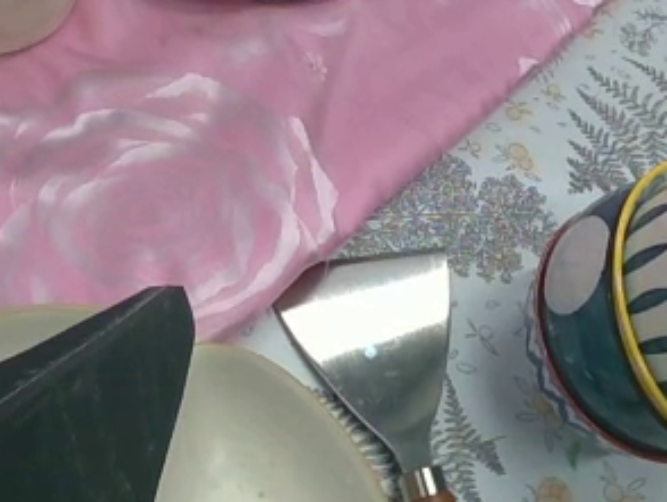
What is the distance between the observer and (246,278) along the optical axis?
36.0cm

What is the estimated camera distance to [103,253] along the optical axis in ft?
1.19

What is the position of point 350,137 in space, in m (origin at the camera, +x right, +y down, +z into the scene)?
(0.009, -0.053, 0.412)

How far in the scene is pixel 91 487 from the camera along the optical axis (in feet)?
0.38

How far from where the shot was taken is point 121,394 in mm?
125

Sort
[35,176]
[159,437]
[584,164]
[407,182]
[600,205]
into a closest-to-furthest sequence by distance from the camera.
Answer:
[159,437] < [600,205] < [35,176] < [407,182] < [584,164]

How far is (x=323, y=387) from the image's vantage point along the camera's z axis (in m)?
0.38

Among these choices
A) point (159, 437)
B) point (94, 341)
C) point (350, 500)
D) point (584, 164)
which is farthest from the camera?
point (584, 164)

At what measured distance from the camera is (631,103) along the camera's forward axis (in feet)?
1.63

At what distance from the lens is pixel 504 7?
474 mm

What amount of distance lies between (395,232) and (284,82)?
86 millimetres

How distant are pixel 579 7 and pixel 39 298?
32.1 cm

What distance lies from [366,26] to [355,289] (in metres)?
0.14

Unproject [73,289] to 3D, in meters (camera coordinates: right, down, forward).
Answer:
(-0.097, 0.014, 0.354)

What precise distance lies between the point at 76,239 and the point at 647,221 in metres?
0.22

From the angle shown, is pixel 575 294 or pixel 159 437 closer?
pixel 159 437

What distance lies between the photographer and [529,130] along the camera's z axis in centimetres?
46.7

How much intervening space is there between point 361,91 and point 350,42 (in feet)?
0.10

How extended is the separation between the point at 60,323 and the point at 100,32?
0.15 meters

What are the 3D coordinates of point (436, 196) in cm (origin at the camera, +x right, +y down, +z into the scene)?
(5.1, -2.7, 43.3)

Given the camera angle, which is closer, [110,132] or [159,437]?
[159,437]

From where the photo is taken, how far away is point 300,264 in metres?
0.37

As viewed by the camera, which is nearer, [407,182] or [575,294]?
[575,294]
